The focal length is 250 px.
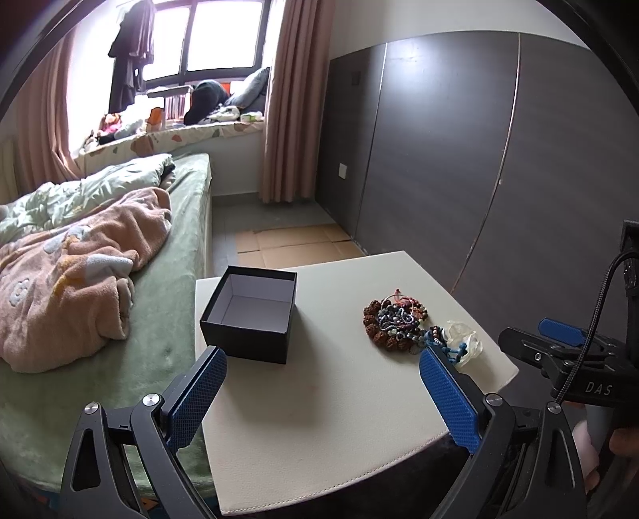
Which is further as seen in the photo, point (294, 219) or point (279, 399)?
point (294, 219)

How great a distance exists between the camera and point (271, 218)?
1.597 metres

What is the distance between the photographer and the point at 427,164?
2.645 ft

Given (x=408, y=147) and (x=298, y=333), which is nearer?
(x=298, y=333)

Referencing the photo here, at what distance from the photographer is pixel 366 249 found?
1326 mm

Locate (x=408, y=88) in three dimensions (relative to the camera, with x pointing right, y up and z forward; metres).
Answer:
(0.366, 0.799, 0.760)

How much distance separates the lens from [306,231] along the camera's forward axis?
1.491 meters

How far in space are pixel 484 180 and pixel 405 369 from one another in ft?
2.127

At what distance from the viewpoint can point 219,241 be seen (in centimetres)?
131.3

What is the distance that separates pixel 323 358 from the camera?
0.301 m

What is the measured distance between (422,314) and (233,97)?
81.54 inches

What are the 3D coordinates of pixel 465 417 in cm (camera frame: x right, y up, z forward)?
(4.9, -4.7, 6.3)

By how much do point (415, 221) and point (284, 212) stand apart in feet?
3.340

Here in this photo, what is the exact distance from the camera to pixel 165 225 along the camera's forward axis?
477 mm

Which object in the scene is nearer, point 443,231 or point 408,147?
point 443,231

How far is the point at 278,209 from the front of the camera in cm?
172.3

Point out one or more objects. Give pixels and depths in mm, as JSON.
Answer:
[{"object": "cream table", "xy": [320, 399], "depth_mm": 253}]

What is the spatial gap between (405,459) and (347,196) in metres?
1.416
